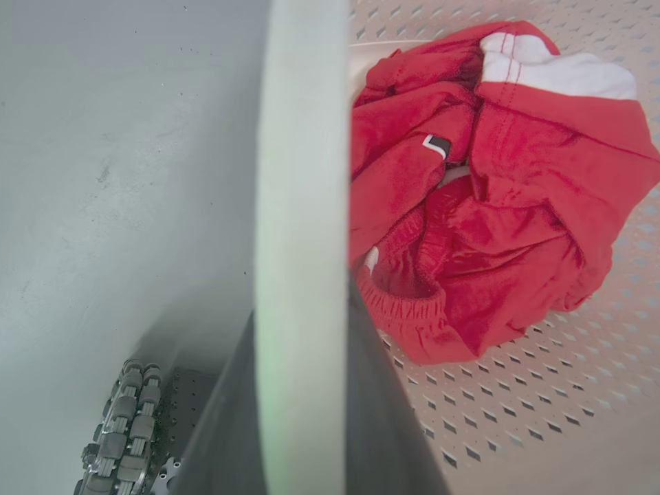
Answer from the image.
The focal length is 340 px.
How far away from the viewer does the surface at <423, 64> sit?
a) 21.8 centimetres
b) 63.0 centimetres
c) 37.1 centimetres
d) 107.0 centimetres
a)
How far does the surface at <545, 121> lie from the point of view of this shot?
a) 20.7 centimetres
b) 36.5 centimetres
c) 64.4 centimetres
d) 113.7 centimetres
a)
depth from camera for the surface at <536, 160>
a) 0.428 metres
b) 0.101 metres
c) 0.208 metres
c)
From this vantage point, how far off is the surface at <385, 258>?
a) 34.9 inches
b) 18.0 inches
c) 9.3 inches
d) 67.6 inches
c)
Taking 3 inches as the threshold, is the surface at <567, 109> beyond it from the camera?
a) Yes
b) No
a)
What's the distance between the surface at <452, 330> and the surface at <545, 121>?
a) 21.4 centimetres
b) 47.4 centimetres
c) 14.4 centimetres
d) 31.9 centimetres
c)
